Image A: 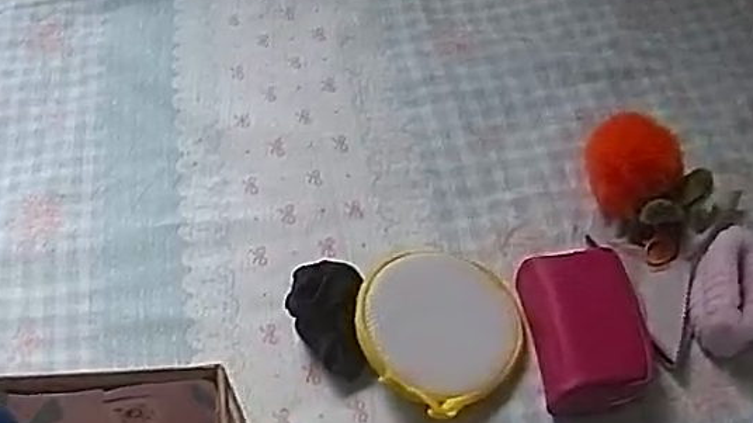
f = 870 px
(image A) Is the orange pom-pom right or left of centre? right
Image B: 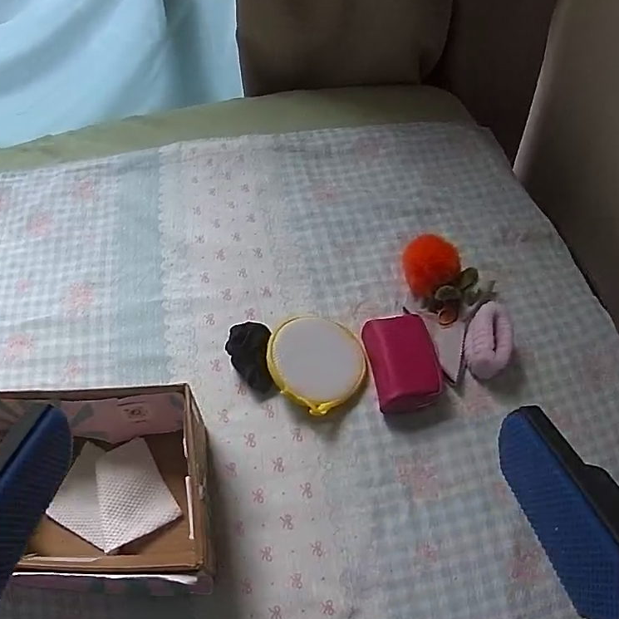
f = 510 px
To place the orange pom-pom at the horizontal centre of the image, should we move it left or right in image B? left
